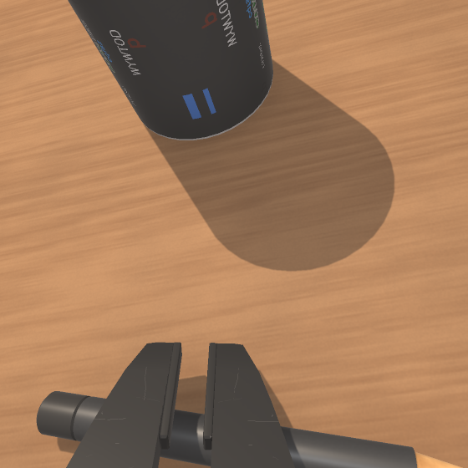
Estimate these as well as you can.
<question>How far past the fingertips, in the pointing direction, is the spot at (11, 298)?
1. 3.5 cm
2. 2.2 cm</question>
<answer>1. 3.5 cm</answer>
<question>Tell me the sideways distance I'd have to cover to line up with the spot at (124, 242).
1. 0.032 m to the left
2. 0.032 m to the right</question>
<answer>1. 0.032 m to the left</answer>
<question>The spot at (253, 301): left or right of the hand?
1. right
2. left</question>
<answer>1. right</answer>
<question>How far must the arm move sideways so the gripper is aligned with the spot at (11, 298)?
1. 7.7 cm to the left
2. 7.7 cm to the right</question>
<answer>1. 7.7 cm to the left</answer>
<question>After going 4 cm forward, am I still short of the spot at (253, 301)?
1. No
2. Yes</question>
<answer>1. No</answer>
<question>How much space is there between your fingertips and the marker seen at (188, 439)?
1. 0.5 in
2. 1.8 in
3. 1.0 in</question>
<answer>3. 1.0 in</answer>
